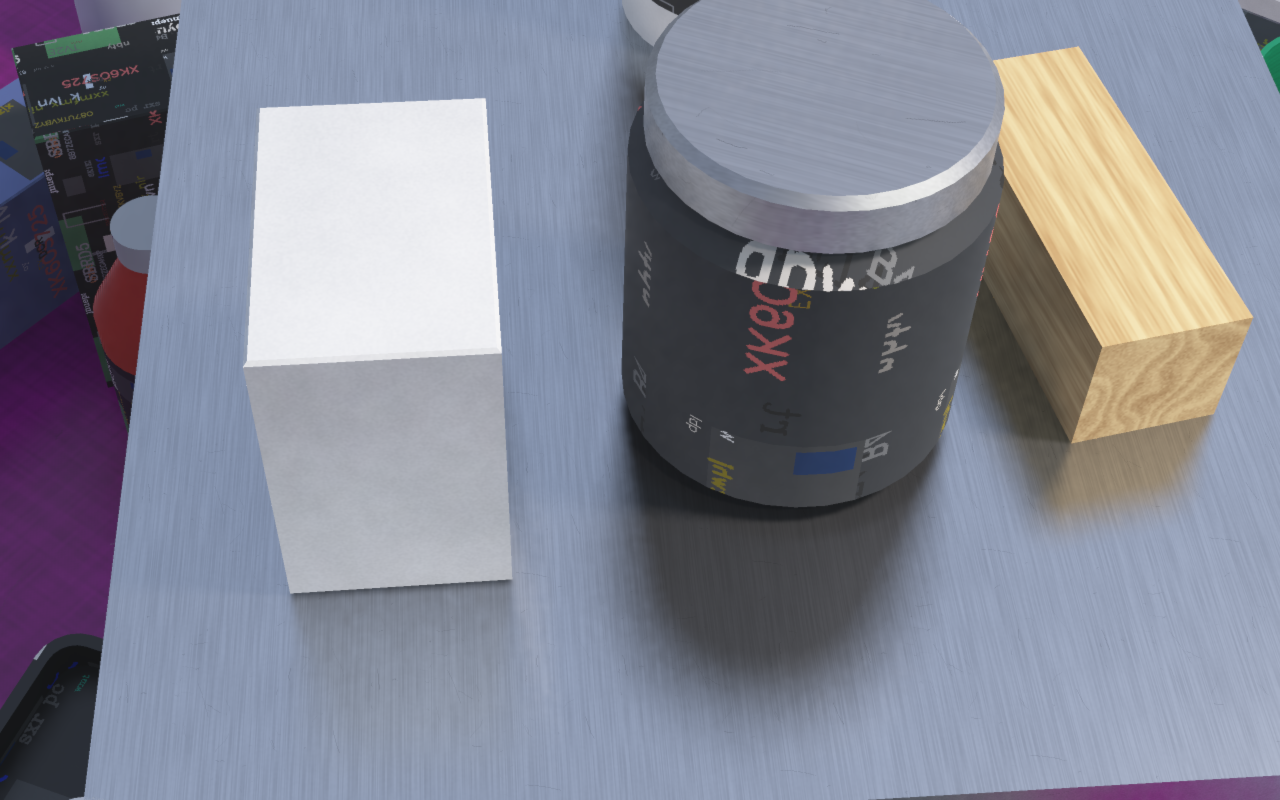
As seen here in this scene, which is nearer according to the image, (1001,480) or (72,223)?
(1001,480)

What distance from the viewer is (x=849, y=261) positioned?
1.165ft

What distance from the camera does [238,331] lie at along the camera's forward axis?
0.44m

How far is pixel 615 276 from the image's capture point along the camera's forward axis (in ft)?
1.51

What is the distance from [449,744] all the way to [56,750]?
414 mm

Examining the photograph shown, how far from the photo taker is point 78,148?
0.75 meters

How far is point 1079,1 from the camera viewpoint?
1.747 ft

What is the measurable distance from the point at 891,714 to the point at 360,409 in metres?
0.12

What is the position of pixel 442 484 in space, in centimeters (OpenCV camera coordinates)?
(-3.9, 1.7, 37.3)

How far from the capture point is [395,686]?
0.38 metres

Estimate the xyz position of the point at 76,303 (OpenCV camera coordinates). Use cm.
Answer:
(-26.8, -4.6, 89.2)

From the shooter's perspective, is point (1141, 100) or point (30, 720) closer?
point (1141, 100)

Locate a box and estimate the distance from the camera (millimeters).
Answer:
(378,344), 344 millimeters

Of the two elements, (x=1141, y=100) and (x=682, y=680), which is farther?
(x=1141, y=100)

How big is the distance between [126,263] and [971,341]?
393 millimetres

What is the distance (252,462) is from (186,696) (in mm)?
60

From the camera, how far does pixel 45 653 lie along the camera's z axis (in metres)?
0.75

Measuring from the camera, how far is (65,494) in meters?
0.82
